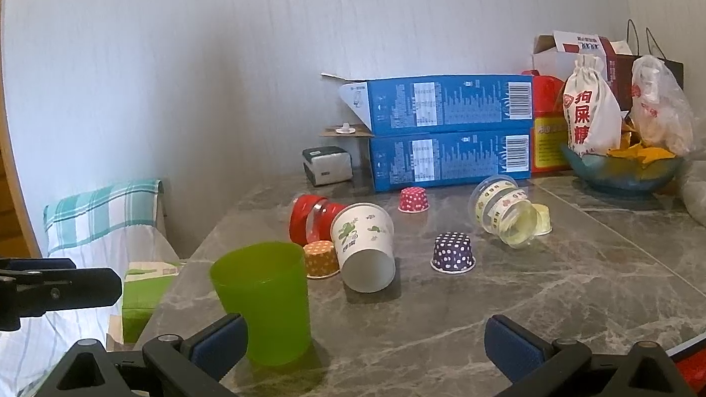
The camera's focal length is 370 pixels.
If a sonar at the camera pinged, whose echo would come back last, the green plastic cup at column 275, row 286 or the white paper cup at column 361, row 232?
The white paper cup
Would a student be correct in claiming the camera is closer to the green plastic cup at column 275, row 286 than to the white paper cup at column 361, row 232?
Yes
